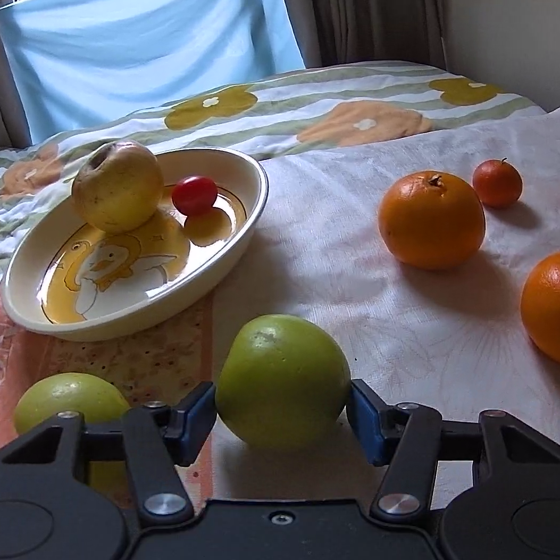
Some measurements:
Can the hand, opened 4 inches, get around the smooth green apple at x=283, y=385? Write 1 for yes and 0 for no. 1
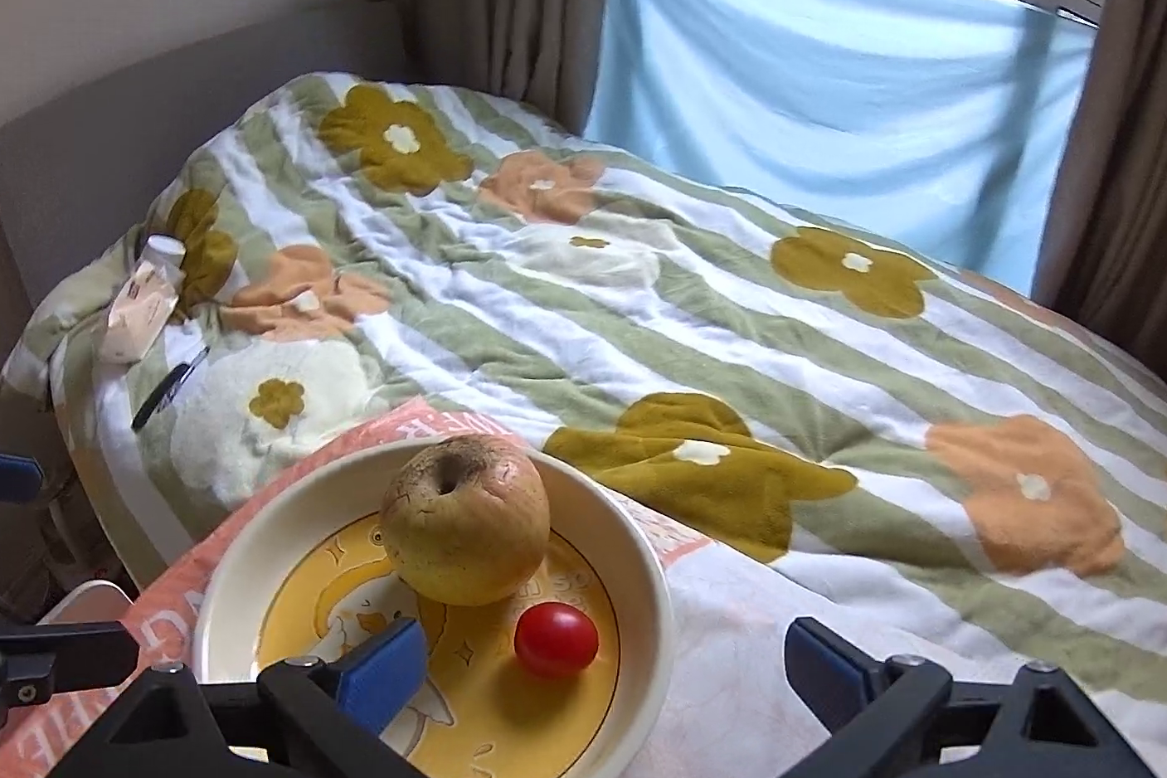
Can the hand, opened 2.1 inches, get around the small red tomato? Write 1 for yes and 0 for no. 1
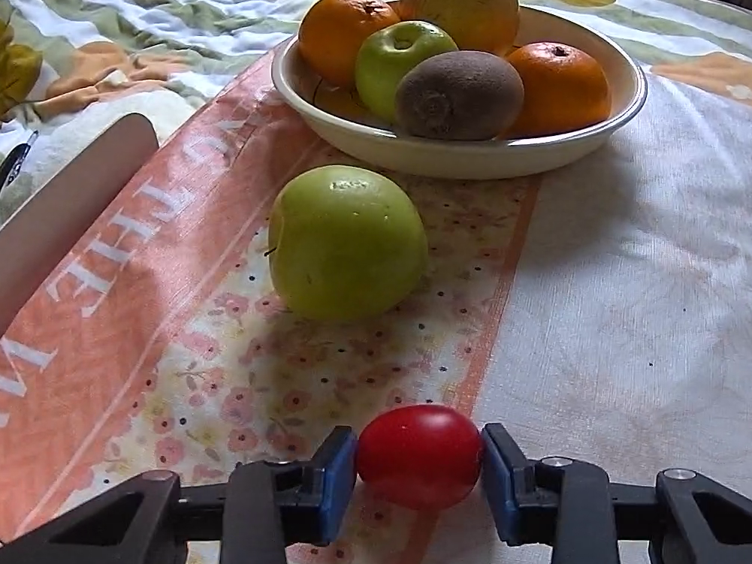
Can the hand, opened 1.5 inches, get around the green apple at x=345, y=233? Write 1 for yes and 0 for no. 0
